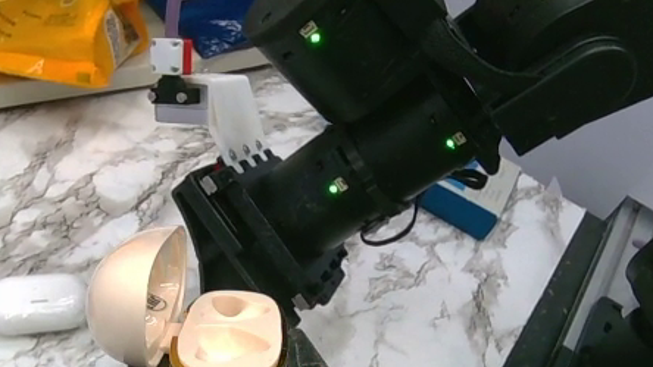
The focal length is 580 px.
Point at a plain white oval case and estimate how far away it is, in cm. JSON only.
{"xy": [37, 304], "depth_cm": 35.6}
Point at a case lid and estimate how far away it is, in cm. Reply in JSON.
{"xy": [138, 285], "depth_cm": 10.1}
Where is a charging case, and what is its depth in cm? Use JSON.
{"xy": [227, 344], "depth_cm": 11.2}
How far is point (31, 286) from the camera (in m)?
0.363
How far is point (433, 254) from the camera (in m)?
0.526
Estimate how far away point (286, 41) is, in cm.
23.4
